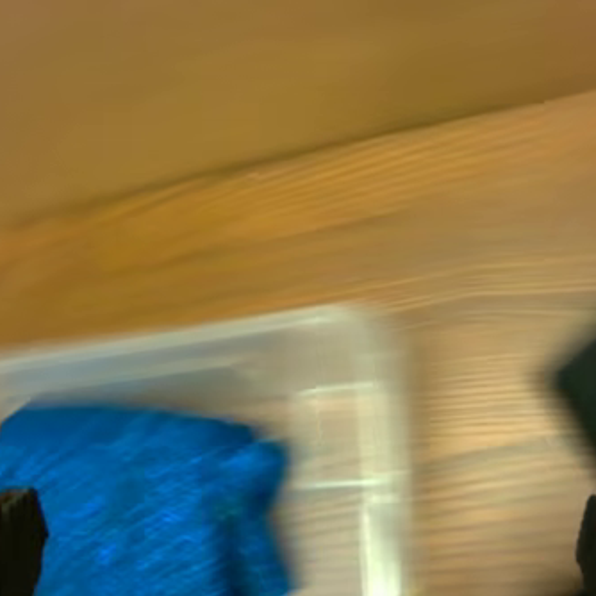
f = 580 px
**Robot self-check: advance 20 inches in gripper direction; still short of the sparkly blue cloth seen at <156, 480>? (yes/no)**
No.

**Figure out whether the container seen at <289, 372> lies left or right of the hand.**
Left.

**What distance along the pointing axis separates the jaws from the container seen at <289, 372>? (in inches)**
12.4 inches.

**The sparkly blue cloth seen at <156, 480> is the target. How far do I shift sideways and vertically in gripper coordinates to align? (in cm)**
10.6 centimetres to the left / 19.8 centimetres down.

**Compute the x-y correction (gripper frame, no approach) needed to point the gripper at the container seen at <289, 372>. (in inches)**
0.7 inches to the left / 6.3 inches down.

